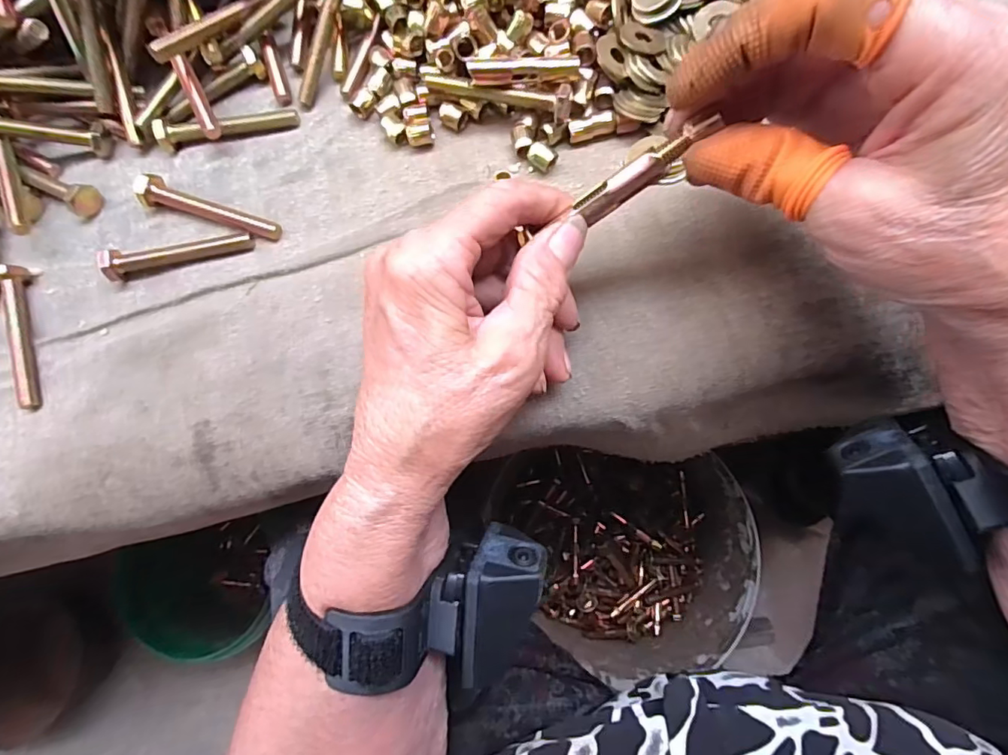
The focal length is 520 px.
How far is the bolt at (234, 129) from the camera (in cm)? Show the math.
Edge pixels: (154, 136), (300, 124)
Physical span ~ 6.8 cm
Span in the image = sqrt((300 - 154)**2 + (136 - 124)**2) = 146 px
Depth = focal length * physical span / span in the image = 520 * 6.8 / 146 = 24.2 cm
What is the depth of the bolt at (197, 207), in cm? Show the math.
Edge pixels: (133, 185), (282, 234)
Physical span ~ 7.1 cm
Span in the image = sqrt((282 - 133)**2 + (234 - 185)**2) = 157 px
Depth = focal length * physical span / span in the image = 520 * 7.1 / 157 = 23.5 cm
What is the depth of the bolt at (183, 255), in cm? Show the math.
Edge pixels: (99, 268), (254, 248)
Physical span ~ 7.1 cm
Span in the image = sqrt((254 - 99)**2 + (268 - 248)**2) = 156 px
Depth = focal length * physical span / span in the image = 520 * 7.1 / 156 = 23.7 cm
